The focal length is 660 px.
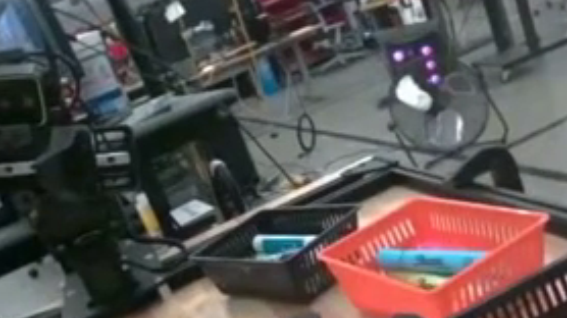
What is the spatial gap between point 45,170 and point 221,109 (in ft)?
2.56

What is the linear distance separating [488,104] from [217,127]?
255.9cm

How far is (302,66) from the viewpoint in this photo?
15.455 feet

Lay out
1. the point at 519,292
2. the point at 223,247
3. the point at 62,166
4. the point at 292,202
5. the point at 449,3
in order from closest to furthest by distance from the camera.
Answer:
the point at 519,292
the point at 62,166
the point at 223,247
the point at 292,202
the point at 449,3

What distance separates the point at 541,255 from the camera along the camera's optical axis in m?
0.44

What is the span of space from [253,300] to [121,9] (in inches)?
46.80

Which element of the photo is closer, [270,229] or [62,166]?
[62,166]

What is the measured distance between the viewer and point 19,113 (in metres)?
0.56

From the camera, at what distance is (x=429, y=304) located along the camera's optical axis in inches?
16.51

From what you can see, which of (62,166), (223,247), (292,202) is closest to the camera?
(62,166)

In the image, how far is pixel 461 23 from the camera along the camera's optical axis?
14.764 ft

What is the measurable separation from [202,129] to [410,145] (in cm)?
252.7

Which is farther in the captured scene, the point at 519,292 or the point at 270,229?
the point at 270,229

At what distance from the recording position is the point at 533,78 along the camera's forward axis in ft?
14.46

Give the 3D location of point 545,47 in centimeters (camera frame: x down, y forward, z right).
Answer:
(-74.8, 455.0, 178.4)

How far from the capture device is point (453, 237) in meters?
0.53

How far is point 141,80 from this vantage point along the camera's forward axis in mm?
1682

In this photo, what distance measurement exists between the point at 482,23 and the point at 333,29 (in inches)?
39.60

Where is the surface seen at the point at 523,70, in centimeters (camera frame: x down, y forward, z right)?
(-61.4, 469.0, 168.5)

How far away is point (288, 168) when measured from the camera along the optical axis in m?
4.17

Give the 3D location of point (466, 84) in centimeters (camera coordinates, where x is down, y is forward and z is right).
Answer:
(-39.1, 357.1, 97.7)

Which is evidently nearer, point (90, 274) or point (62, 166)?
point (62, 166)
